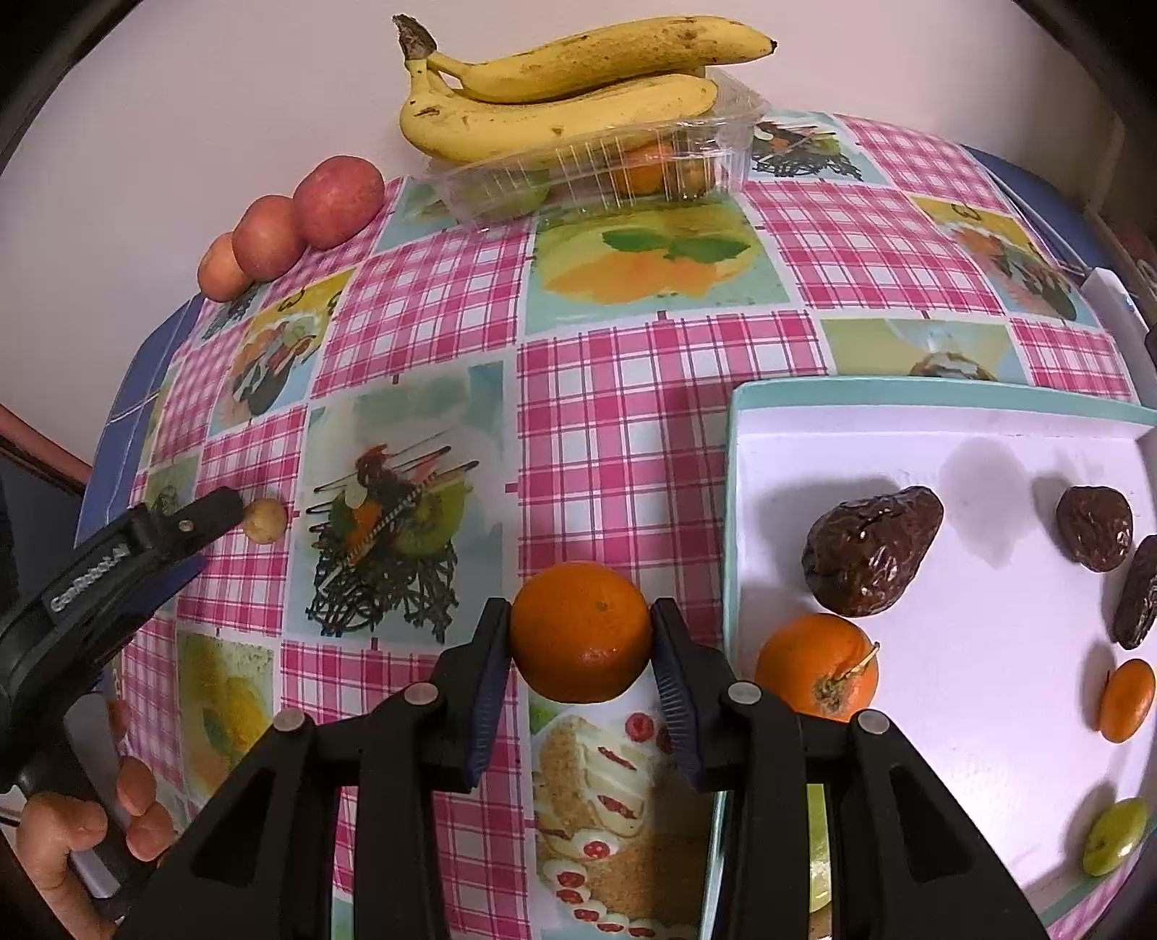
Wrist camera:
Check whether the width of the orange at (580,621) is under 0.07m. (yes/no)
Yes.
